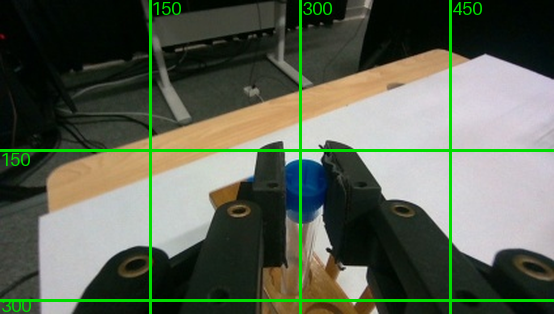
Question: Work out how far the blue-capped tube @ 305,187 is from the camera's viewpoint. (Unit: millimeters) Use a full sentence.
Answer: The range from the camera to the blue-capped tube @ 305,187 is 93 mm.

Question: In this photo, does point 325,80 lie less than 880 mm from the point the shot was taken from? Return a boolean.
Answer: False

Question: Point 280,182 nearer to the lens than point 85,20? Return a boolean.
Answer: True

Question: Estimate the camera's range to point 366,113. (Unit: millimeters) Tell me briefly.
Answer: The depth of point 366,113 is 421 mm.

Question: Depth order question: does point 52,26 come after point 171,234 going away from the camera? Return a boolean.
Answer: True

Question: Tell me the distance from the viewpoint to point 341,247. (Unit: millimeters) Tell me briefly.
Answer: Point 341,247 has a depth from the camera of 82 mm.

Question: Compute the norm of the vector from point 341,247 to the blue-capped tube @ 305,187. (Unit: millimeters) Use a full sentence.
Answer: Measured point to point, point 341,247 and the blue-capped tube @ 305,187 are 22 mm apart.

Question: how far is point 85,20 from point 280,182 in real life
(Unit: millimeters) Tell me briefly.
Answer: From point 280,182 to point 85,20 it is 2045 mm.

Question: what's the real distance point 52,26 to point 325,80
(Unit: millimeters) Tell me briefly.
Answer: The distance of point 52,26 from point 325,80 is about 1571 mm.

